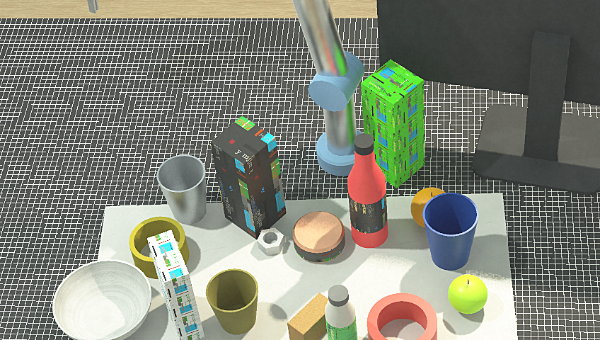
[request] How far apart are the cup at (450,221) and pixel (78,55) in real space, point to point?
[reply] The vector from the cup at (450,221) to pixel (78,55) has a length of 83 cm.
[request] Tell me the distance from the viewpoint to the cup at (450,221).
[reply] The camera sees the cup at (450,221) at a depth of 206 cm.
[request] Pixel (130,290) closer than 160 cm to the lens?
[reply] no
